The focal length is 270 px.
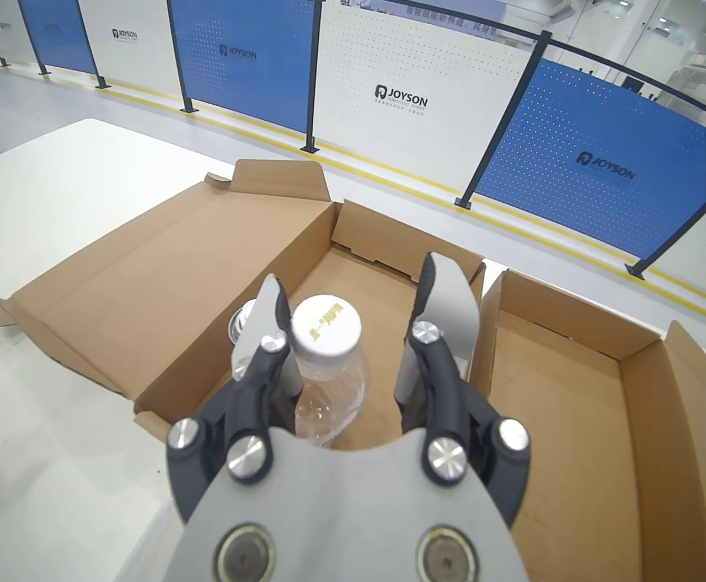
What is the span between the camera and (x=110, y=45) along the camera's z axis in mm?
2478

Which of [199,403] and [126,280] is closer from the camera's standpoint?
[199,403]

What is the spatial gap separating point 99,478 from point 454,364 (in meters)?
0.29

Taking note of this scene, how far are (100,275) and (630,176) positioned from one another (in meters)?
2.50

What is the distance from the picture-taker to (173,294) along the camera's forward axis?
0.26 meters

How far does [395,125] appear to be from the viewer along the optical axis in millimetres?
1979

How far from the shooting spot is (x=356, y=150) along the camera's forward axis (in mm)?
2251

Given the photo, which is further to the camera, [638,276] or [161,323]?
[638,276]

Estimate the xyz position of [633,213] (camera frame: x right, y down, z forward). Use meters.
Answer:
(1.916, -0.457, 1.659)

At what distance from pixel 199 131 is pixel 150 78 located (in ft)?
3.44

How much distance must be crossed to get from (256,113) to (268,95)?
0.835 feet

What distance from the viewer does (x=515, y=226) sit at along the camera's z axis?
202.2 centimetres

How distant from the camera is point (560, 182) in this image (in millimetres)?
1753

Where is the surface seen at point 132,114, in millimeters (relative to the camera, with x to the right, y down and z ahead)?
(-2219, -1681, 2494)

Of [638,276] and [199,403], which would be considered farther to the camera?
[638,276]

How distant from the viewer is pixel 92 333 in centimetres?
22.7

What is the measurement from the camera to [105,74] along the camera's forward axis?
9.066ft
